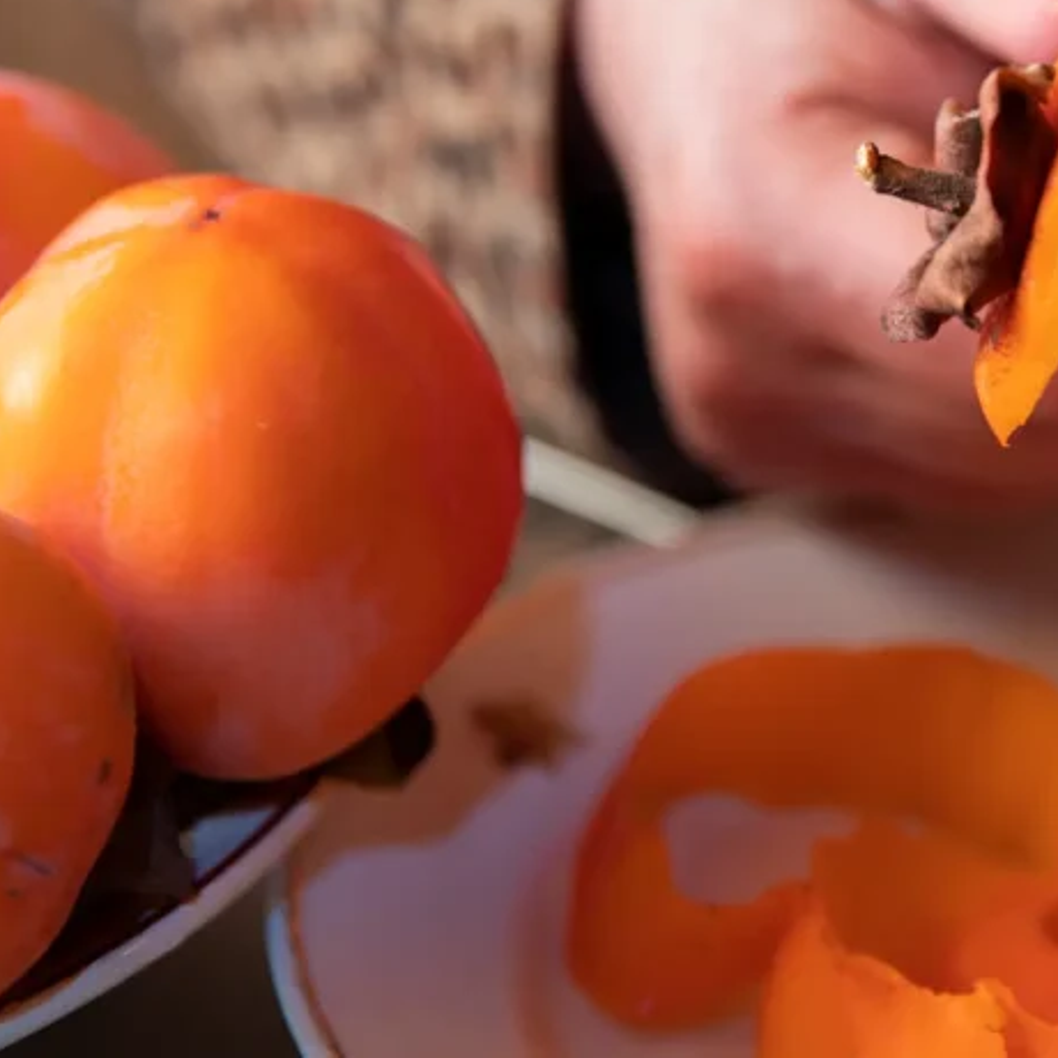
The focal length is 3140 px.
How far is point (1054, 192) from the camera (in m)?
0.357
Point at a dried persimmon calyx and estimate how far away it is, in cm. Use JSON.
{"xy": [969, 201], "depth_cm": 36.2}
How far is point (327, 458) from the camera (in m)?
0.397
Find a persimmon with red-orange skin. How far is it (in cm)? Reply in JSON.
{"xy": [249, 458], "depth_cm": 39.3}
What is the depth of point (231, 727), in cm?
39.9
